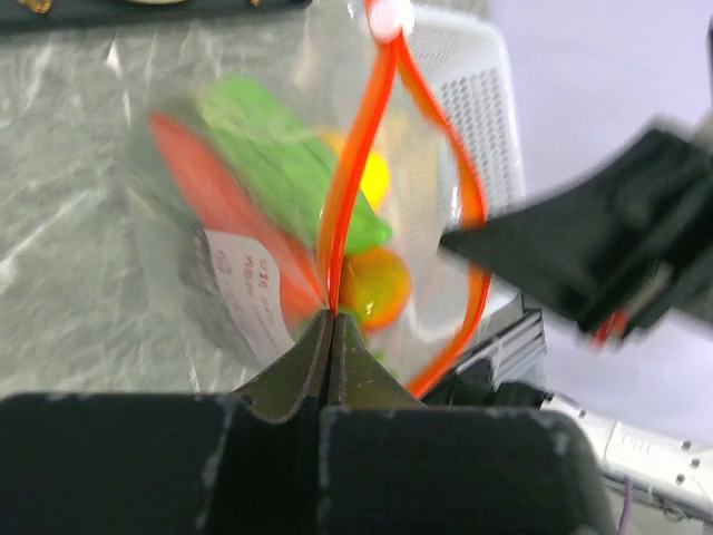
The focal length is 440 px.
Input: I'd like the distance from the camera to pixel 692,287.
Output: 191 mm, roughly.
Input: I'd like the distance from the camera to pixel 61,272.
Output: 341 mm, roughly.
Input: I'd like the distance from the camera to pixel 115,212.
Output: 365 mm, roughly.
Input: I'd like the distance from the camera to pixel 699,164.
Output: 180 mm, roughly.
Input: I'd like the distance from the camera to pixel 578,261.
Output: 214 mm, roughly.
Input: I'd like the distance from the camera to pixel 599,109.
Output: 679 mm, roughly.
